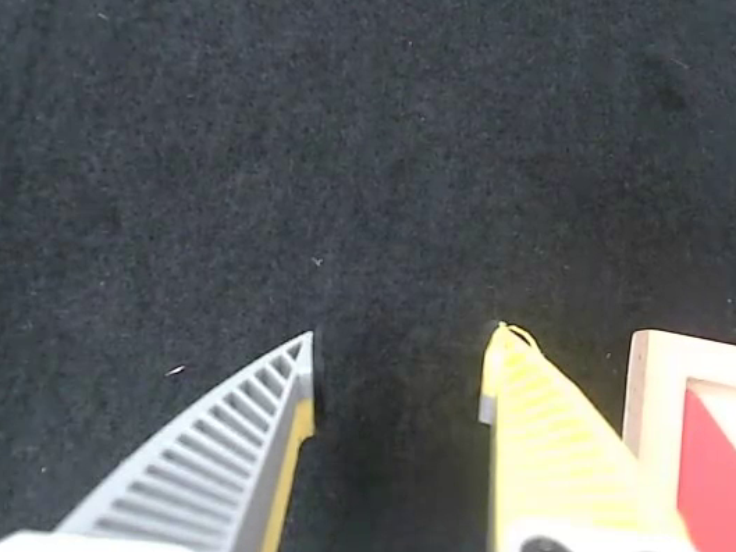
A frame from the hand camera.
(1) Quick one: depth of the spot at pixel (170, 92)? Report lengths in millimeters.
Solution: 160 millimeters
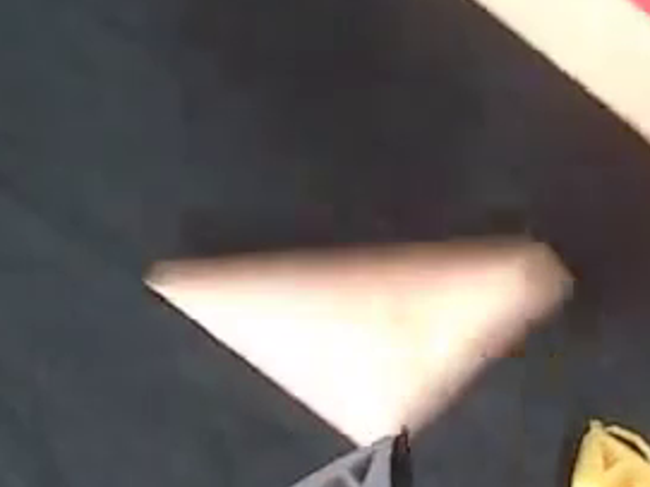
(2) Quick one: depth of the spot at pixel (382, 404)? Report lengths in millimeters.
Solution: 142 millimeters
